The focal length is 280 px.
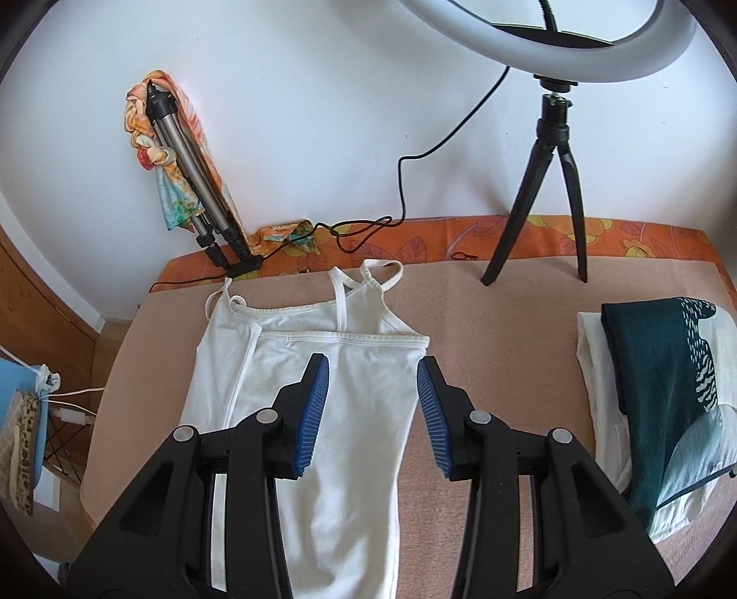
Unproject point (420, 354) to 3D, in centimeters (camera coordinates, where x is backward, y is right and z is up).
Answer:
(-24.8, 4.5, -5.7)

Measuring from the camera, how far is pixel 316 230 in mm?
420

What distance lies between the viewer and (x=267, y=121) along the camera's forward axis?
0.289 meters

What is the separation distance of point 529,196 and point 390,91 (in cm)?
18.2

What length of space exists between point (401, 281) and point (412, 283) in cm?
1.3

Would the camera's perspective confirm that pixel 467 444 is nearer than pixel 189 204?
Yes

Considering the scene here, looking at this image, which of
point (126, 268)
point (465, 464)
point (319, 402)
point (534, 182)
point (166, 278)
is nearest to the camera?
point (465, 464)

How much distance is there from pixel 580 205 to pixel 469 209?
0.556ft

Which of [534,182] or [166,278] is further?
[166,278]

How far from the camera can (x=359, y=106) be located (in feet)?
0.886

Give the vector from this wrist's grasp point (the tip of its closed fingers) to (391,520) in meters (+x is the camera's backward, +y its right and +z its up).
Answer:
(-0.038, 0.015, -0.143)

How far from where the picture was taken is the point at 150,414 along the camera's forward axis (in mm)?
284

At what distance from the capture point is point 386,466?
0.203m

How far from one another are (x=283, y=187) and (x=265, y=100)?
13.4 cm

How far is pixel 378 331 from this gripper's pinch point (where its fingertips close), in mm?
144

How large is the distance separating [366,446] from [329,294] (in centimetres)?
18.1

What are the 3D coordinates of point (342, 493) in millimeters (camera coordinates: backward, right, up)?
(-189, -24, -167)

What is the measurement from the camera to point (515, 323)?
0.256 meters

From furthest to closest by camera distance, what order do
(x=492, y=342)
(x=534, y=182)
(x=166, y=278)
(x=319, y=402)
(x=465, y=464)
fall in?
(x=166, y=278)
(x=492, y=342)
(x=534, y=182)
(x=319, y=402)
(x=465, y=464)

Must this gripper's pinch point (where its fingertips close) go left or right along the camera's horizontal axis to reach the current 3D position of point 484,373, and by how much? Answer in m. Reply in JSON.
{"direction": "right", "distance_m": 0.102}

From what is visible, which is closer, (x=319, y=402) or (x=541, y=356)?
(x=319, y=402)

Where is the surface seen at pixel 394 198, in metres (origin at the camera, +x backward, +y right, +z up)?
(-0.369, 0.033, 0.124)

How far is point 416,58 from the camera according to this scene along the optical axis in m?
0.216

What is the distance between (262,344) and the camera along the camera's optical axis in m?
0.305

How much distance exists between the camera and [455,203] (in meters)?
0.361

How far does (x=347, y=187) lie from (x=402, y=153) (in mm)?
90

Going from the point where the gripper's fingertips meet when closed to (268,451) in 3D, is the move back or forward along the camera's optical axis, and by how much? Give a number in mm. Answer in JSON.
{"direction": "back", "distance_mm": 62}
